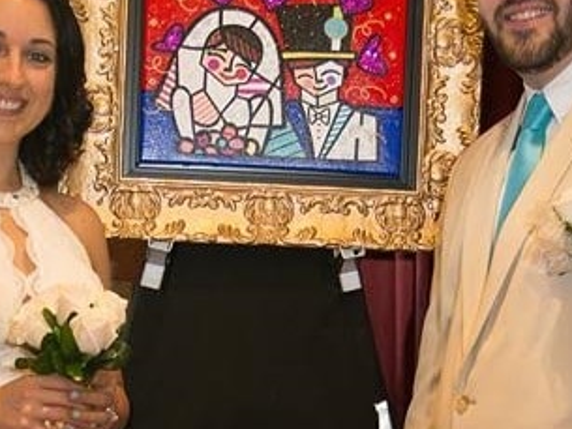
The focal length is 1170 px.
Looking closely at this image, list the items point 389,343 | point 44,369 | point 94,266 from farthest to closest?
point 389,343, point 94,266, point 44,369

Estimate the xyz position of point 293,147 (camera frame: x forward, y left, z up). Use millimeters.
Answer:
(2548, -16, 148)

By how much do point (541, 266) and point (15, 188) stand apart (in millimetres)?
996

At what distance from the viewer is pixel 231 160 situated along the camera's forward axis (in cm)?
254

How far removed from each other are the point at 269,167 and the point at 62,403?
2.73ft

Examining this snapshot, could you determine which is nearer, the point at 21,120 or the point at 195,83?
the point at 21,120

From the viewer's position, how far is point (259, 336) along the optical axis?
265 centimetres

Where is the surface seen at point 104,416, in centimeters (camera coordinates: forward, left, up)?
(199, 31, -34)

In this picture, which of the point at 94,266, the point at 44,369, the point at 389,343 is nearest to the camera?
the point at 44,369

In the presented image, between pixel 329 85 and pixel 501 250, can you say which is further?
pixel 329 85

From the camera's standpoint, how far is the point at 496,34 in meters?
1.99

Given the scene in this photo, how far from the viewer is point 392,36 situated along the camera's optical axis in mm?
2565

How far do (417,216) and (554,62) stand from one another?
68 centimetres

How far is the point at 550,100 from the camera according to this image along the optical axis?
198 centimetres

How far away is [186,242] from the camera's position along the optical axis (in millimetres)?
2646

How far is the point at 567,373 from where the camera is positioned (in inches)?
71.4

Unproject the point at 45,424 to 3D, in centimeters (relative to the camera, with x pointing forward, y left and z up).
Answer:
(188, 39, -34)

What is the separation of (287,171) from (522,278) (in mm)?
810

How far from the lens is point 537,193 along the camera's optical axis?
1.88m

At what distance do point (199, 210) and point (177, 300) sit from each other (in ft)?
0.78

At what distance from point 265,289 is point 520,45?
953 millimetres

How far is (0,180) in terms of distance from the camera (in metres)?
2.17

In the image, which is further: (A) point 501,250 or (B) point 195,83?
(B) point 195,83
